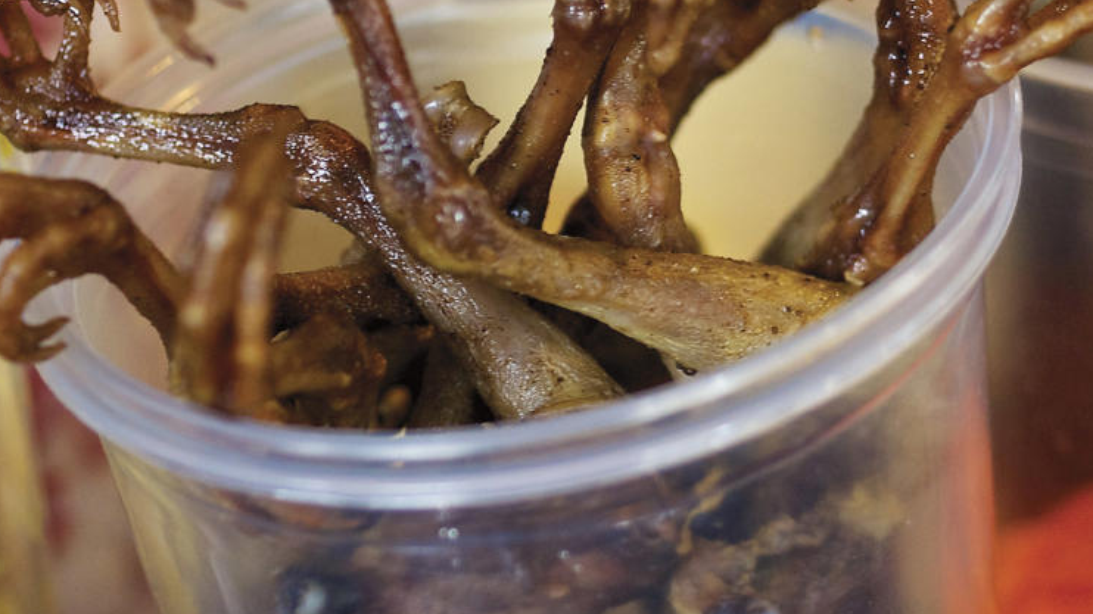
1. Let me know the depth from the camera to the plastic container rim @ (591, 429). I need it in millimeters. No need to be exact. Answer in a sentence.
That's 304 mm.
